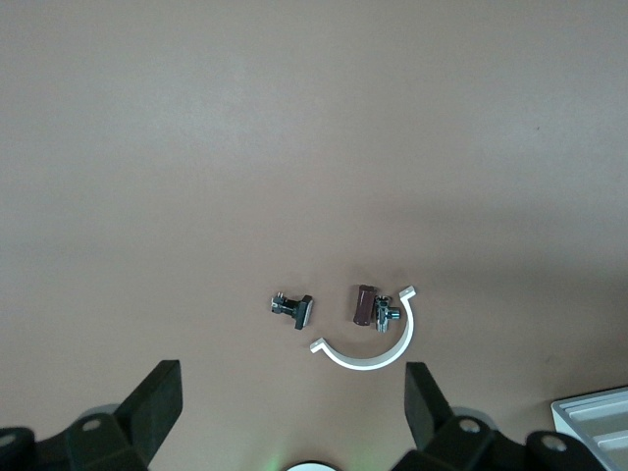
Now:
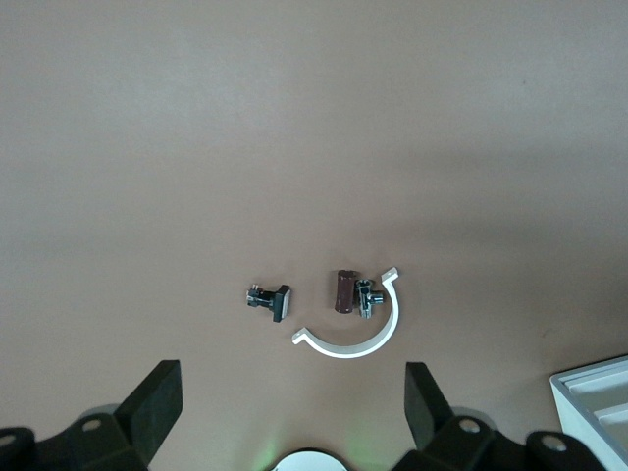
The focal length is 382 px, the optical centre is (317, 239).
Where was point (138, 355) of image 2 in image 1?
[158, 354]
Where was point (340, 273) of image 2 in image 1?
[361, 287]
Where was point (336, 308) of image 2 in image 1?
[354, 320]
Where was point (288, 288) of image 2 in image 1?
[311, 299]
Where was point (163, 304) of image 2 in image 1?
[189, 305]
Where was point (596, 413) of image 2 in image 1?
[595, 438]
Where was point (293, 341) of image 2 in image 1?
[311, 350]
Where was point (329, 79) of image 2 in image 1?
[367, 111]
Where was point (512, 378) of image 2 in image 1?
[515, 402]
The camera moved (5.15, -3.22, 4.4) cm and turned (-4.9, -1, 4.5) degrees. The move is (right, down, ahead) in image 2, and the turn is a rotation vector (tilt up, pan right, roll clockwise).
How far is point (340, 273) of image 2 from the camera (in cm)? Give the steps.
Match in image 1: (361, 287)
Lens distortion: small
Without the rotation = (361, 287) rotated by (4.9, 1, -4.5) degrees = (370, 250)
Parallax in x = 370 − 340 = 30 px
Pixels from centre = 370 − 317 = 53 px
Depth = (focal length × move right − pixels from centre × move ahead) ÷ parallax = (382 × 5.15 − 53 × 4.4) ÷ 30 = (1967.3 − 233.2) ÷ 30 = 1734.1 ÷ 30 = 57.8 cm
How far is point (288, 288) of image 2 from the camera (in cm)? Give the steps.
Match in image 1: (311, 299)
Lens distortion: small
Without the rotation = (311, 299) rotated by (4.9, 1, -4.5) degrees = (321, 266)
Parallax in x = 321 − 288 = 33 px
Pixels from centre = 321 − 317 = 4 px
Depth = (focal length × move right − pixels from centre × move ahead) ÷ parallax = (382 × 5.15 − 4 × 4.4) ÷ 33 = (1967.3 − 17.6) ÷ 33 = 1949.7 ÷ 33 = 59.1 cm
